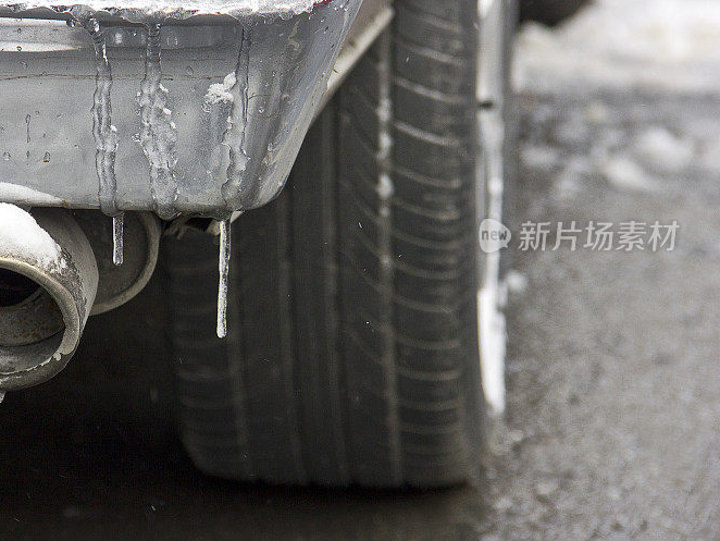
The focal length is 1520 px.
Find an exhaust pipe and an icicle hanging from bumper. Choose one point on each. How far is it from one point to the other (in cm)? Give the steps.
Exhaust pipe: at (1, 295), depth ≈ 94.3 cm
Icicle hanging from bumper: at (223, 275), depth ≈ 91.4 cm
Offset across the image ≈ 14.0 cm
Depth offset = 94.3 − 91.4 = 2.9 cm
Distance = √(offset across the image² + depth offset²) = √(14.0² + 2.9²) = 14.3 cm
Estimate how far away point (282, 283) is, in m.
1.264
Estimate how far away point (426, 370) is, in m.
1.307
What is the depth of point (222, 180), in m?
0.847
